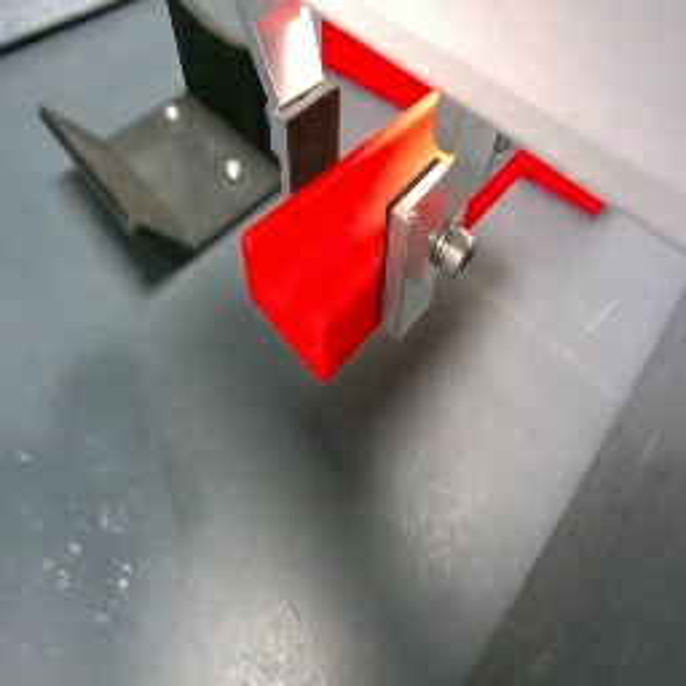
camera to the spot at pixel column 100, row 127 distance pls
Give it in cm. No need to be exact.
31 cm

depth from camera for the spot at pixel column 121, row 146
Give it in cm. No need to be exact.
29 cm

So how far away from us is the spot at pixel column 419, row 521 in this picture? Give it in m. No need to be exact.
0.17 m

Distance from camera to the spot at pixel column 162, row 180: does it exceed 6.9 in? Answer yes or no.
yes

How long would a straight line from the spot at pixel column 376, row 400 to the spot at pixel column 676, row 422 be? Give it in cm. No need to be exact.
12 cm

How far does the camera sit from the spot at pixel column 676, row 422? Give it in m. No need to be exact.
0.16 m

